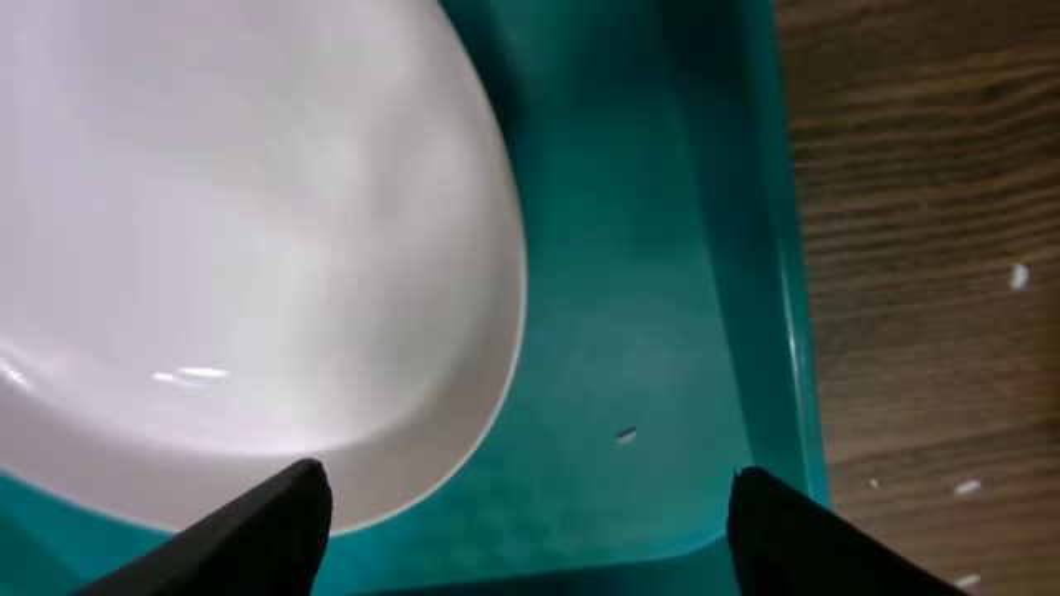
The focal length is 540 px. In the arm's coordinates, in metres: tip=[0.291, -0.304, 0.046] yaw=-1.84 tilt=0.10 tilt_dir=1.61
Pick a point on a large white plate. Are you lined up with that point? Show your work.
Large white plate: pixel (262, 250)
Going straight down, the gripper lands at: (548, 336)
Gap right in the image ≈ -0.068 m
Gap up in the image ≈ 0.024 m
Image right, in the arm's axes = (cos(yaw), sin(yaw)) = (cos(-1.84), sin(-1.84)) = (-0.266, -0.964)
Image up, in the arm's axes = (-sin(yaw), cos(yaw)) = (0.964, -0.266)
Move = gap right · image right + gap up · image up = -0.068 · (-0.266, -0.964) + 0.024 · (0.964, -0.266) = (0.041, 0.059) m
Target = tip + move = (0.291, -0.304) + (0.041, 0.059) = (0.332, -0.245) m
Length of the move = √(0.041² + 0.059²) = 0.072 m
Lined up (within 0.02 m)? 0.072 ≥ 0.02, so no
